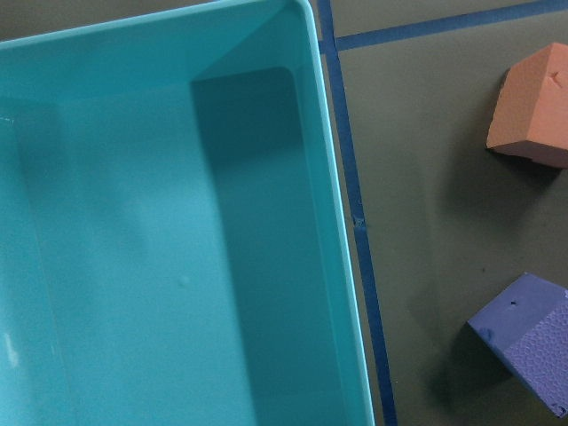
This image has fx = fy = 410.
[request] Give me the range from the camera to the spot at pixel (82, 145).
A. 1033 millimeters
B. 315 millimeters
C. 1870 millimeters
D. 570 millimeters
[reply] B
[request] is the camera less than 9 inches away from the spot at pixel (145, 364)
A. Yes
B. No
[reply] B
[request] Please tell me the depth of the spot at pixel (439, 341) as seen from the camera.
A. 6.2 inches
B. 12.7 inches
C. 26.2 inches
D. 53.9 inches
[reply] B
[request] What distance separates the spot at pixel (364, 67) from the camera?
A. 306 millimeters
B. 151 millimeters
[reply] A
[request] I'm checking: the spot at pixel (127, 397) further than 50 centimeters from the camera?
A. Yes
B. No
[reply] B
